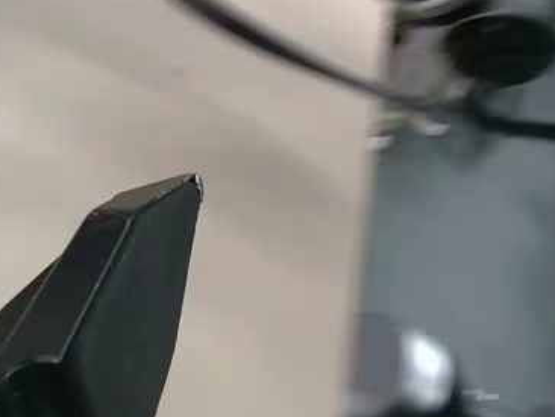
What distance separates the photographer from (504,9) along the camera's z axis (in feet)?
0.868

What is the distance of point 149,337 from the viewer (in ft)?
0.267

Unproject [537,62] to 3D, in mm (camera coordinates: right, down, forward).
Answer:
(130, -73, 282)

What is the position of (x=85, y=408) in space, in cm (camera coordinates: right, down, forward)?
(-2.0, 2.1, 6.6)

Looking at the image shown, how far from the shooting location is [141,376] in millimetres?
79

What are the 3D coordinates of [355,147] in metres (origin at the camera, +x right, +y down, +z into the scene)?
(0.042, -0.032, 0.317)

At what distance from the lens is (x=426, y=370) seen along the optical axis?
15.88 inches

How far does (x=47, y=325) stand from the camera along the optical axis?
0.213ft

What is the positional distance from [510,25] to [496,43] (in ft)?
0.038

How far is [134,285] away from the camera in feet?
0.247

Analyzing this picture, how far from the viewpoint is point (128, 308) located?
0.243 ft

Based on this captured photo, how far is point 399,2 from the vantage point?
0.869 ft

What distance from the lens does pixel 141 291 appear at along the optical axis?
78mm
